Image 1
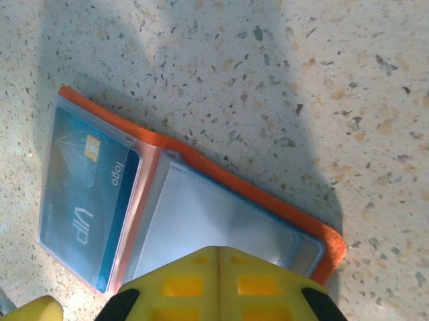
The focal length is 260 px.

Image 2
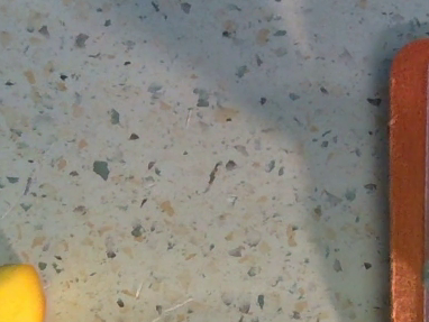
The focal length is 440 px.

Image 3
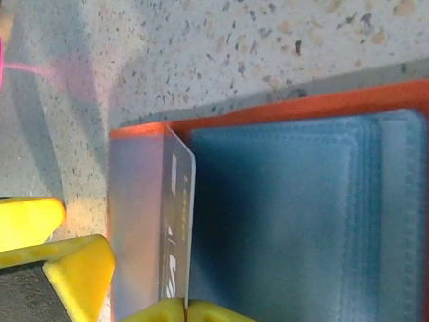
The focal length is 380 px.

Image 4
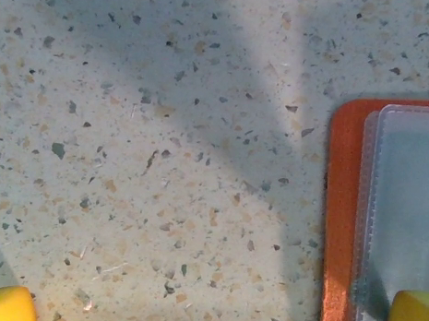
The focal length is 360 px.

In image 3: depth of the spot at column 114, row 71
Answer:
18.2 cm
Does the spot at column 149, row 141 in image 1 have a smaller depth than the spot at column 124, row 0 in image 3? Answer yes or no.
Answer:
Yes
